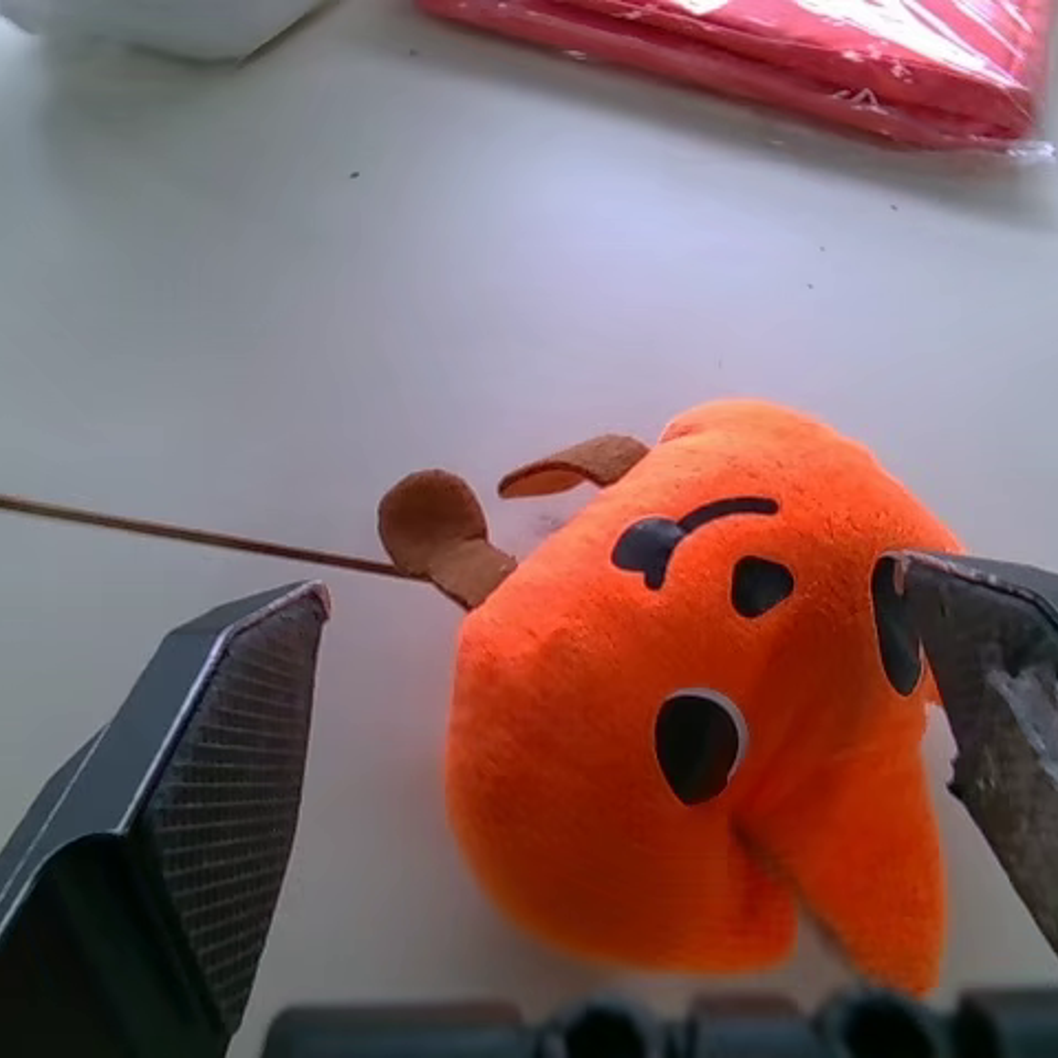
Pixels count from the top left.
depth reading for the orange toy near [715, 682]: 4.4 inches
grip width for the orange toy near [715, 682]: 2.5 inches
